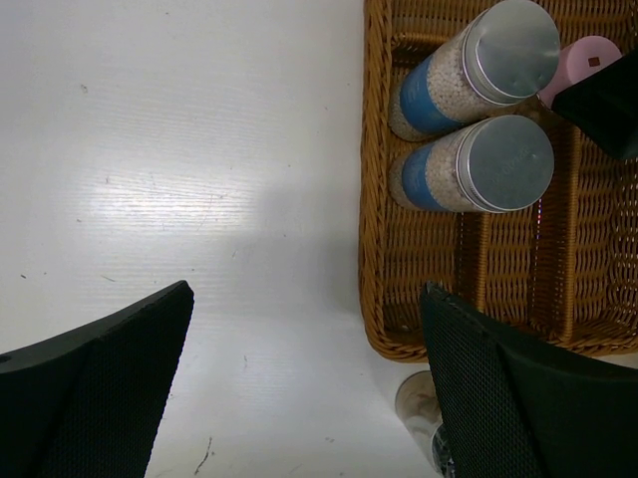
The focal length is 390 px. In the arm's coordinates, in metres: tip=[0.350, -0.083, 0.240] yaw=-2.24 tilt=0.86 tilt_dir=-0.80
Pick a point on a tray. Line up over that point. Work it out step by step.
Tray: pixel (419, 261)
Spot straight below the gripper: (275, 252)
Offset right in the image ≈ 0.140 m
Offset up in the image ≈ -0.008 m
Image right, in the arm's axes = (cos(yaw), sin(yaw)) = (cos(-2.24), sin(-2.24)) = (-0.620, -0.784)
Image up, in the arm's axes = (-sin(yaw), cos(yaw)) = (0.784, -0.620)
Move = offset right × image right + offset up × image up = 0.140 × (-0.620, -0.784) + (-0.008) × (0.784, -0.620) = (-0.093, -0.105) m
Goal = tip + move = (0.350, -0.083) + (-0.093, -0.105) = (0.257, -0.188) m
Distance to move = √((-0.093)² + (-0.105)²) = 0.140 m
Lined up already (within 0.02 m)? 0.140 ≥ 0.02, so no
